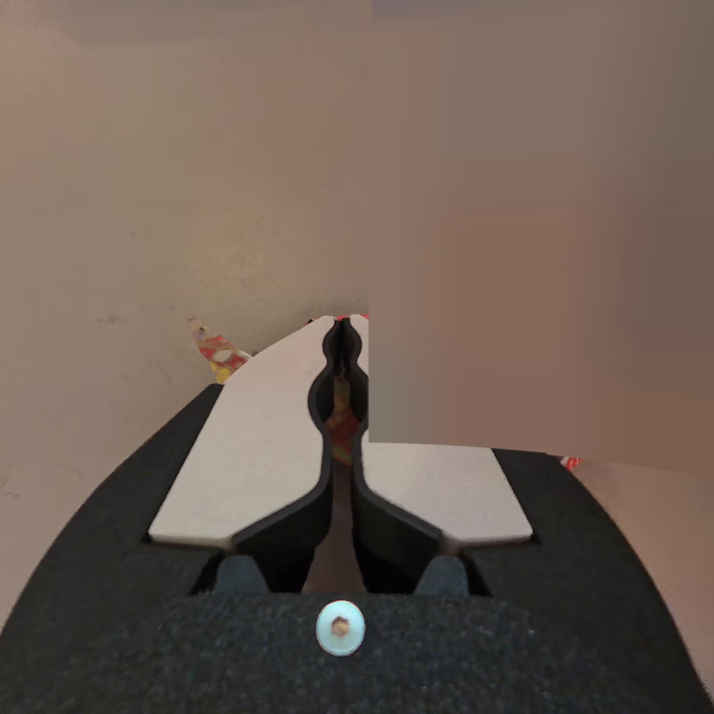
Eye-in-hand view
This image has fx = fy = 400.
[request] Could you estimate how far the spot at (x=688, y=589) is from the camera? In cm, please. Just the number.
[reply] 13.7
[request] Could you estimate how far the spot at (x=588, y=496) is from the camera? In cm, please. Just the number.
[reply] 7.1
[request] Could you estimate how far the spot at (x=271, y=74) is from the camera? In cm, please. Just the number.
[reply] 15.1
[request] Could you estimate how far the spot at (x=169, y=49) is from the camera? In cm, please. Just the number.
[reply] 15.3
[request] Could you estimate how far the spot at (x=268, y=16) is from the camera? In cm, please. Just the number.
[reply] 15.1
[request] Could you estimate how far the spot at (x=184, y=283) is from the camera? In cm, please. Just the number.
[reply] 14.9
